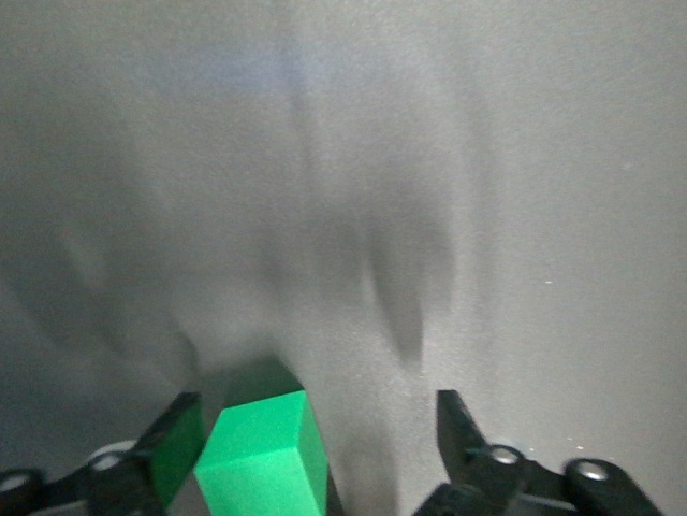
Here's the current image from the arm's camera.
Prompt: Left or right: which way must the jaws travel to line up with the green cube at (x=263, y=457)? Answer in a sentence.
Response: The green cube at (x=263, y=457) lies to the gripper's left.

